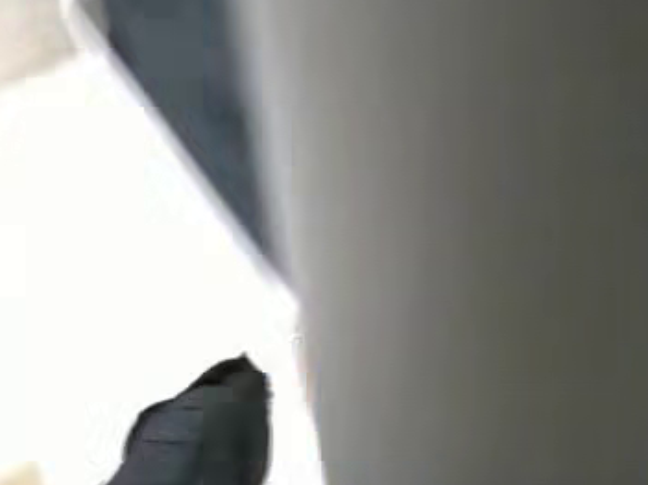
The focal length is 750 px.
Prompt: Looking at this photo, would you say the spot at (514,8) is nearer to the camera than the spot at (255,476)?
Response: yes

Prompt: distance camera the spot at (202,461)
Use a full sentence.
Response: In this image, the depth of the spot at (202,461) is roughly 72 mm.

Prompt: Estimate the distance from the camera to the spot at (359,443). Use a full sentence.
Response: The spot at (359,443) lies at roughly 57 mm from the camera.

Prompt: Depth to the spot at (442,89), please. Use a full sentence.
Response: The distance from the camera to the spot at (442,89) is 46 mm.

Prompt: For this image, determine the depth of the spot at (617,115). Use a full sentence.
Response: In this image, the depth of the spot at (617,115) is roughly 43 mm.

